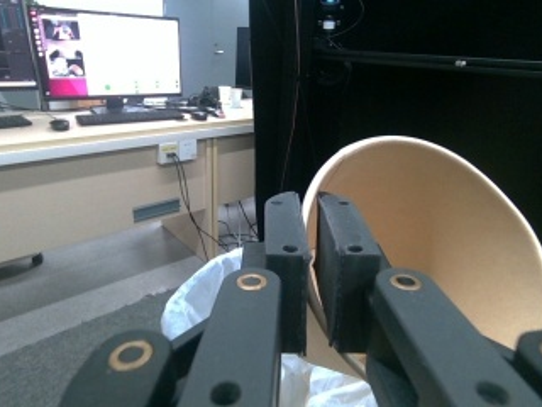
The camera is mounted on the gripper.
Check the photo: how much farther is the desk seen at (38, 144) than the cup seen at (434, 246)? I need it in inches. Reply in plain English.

The desk seen at (38, 144) sits 40.8 inches further back.

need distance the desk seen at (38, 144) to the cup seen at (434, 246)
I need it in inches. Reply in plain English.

About 53.7 inches apart.

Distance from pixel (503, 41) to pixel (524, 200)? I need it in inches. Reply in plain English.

Close to 16.6 inches.

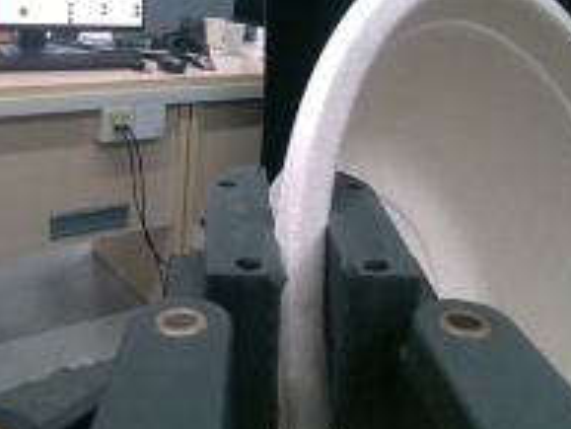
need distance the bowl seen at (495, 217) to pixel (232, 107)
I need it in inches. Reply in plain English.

About 61.5 inches apart.

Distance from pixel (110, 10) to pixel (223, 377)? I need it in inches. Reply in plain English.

Close to 74.2 inches.

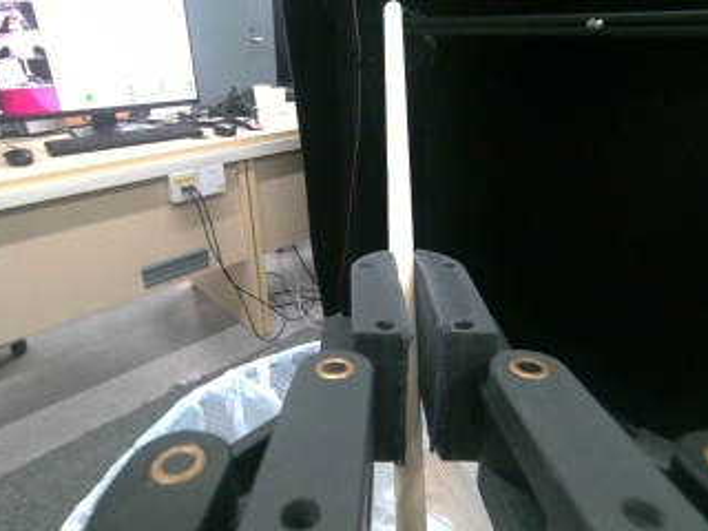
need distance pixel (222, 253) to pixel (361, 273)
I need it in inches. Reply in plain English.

About 60.2 inches apart.

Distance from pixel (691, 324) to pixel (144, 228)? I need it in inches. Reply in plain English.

Close to 53.4 inches.

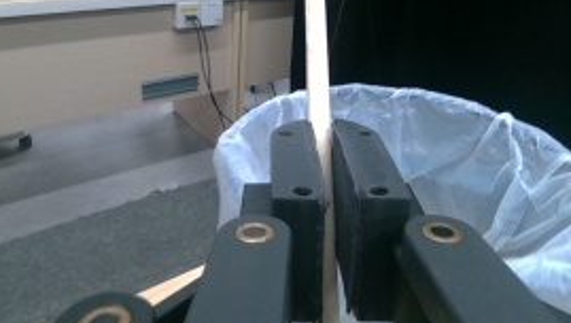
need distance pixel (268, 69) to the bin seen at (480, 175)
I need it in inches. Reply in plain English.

About 59.1 inches apart.

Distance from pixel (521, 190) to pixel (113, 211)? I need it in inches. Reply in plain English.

Close to 58.3 inches.

